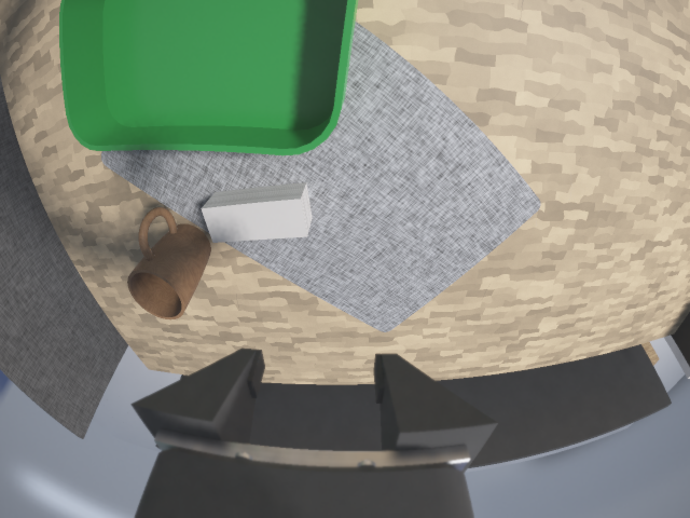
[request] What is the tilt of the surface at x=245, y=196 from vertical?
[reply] 0 degrees
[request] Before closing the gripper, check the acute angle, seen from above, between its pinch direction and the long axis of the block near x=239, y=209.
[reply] 6 degrees
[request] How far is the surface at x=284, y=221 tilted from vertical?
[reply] 90 degrees
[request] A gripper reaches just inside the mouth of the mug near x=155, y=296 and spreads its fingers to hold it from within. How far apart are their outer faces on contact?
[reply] 6.6 cm
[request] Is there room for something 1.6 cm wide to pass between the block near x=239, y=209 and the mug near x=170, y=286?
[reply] yes
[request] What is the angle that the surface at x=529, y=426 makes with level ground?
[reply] 90 degrees
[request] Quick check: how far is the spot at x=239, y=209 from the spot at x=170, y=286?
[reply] 14.8 cm
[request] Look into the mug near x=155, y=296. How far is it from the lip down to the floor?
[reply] 9.0 cm
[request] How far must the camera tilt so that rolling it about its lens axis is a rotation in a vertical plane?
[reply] 53 degrees
